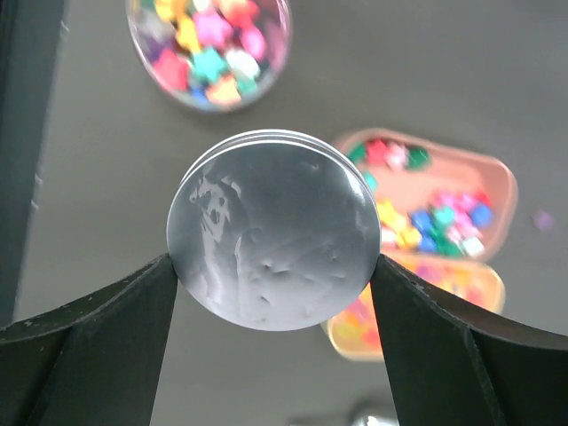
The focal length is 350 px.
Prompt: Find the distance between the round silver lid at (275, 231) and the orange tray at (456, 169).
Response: Approximately 28.3cm.

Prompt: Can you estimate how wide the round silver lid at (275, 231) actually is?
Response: Around 7.8cm across.

